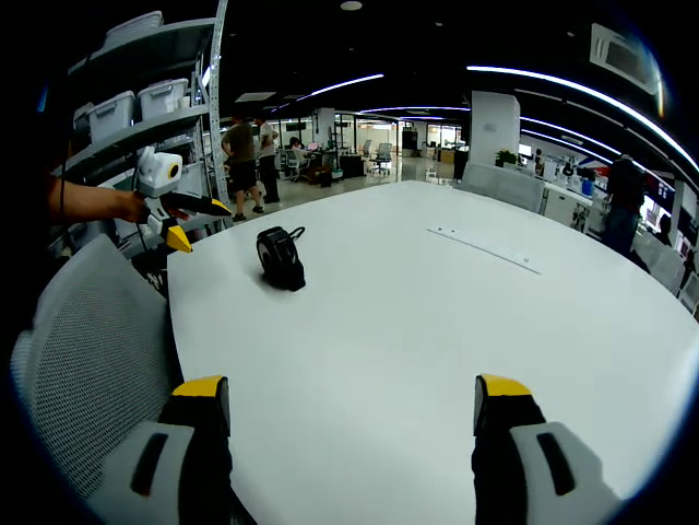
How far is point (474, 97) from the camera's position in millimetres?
3661

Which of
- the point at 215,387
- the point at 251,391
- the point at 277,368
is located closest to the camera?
the point at 215,387

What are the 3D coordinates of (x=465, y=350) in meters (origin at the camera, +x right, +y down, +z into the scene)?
(0.134, 0.095, 0.242)

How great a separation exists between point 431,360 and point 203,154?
1632mm

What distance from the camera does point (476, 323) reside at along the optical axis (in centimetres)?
27.8

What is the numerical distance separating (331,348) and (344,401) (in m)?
0.072

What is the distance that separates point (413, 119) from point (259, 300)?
6694 millimetres

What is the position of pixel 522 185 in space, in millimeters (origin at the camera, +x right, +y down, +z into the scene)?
(787, -397, 810)

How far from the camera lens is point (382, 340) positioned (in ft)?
0.873

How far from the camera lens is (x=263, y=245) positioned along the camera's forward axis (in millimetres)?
343

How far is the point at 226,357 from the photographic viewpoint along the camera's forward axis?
0.239 m

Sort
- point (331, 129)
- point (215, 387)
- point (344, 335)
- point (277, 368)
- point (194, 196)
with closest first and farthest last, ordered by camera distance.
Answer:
point (215, 387) → point (277, 368) → point (344, 335) → point (194, 196) → point (331, 129)

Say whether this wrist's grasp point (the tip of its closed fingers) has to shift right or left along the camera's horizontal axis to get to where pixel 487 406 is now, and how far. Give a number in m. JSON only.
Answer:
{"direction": "right", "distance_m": 0.054}

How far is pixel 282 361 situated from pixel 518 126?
5881mm

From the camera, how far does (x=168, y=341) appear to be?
27.7 cm

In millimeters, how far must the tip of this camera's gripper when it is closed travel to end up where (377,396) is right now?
100

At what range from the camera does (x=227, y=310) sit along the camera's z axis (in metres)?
0.314

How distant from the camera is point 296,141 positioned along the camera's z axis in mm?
4881

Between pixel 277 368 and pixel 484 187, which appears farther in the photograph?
pixel 484 187

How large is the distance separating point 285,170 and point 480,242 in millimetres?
5300

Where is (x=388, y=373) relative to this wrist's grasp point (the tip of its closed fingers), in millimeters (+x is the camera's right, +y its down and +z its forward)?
(33, 47, 100)

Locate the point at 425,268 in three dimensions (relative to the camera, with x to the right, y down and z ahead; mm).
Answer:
(129, -4, 400)

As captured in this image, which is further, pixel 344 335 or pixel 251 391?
pixel 344 335

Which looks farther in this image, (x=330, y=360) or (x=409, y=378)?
(x=330, y=360)

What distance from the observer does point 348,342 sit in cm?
26.5

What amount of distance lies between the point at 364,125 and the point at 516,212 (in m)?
6.071

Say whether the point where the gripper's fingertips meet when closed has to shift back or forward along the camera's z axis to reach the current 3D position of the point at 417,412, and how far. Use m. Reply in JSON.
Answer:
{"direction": "forward", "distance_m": 0.058}
